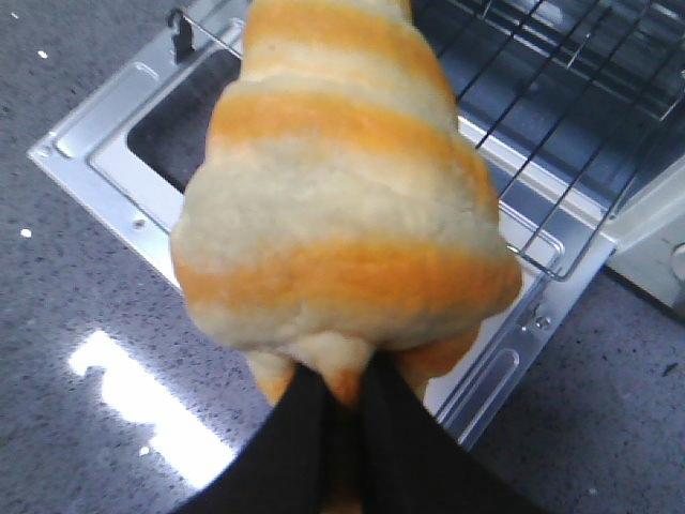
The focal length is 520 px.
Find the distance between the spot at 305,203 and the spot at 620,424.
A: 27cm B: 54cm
A
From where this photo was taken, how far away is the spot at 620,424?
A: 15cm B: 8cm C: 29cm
C
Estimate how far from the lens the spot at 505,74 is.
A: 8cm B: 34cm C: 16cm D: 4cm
B
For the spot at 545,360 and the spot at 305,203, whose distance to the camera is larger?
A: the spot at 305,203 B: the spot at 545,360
B
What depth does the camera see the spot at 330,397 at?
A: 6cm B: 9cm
B
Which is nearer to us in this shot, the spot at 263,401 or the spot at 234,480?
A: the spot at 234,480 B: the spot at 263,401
A
